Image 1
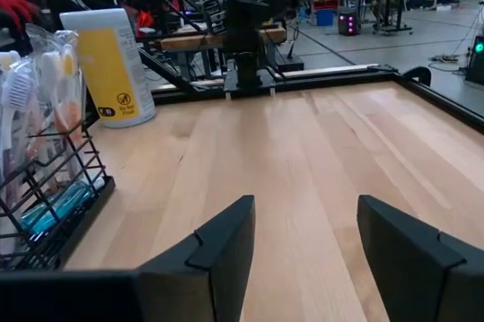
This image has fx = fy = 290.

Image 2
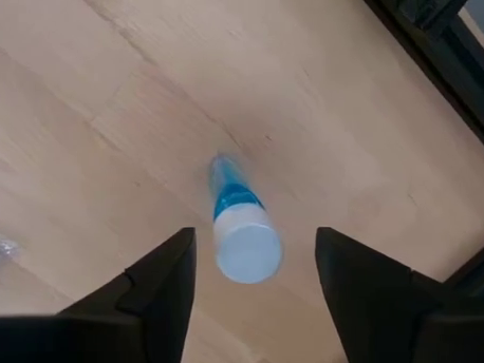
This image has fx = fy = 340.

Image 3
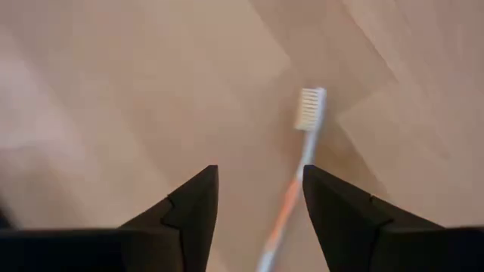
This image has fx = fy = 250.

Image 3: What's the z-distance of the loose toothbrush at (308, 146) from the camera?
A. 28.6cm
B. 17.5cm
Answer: B
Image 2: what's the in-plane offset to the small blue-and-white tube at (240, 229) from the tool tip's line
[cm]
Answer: Left 0.6cm; up 0.3cm.
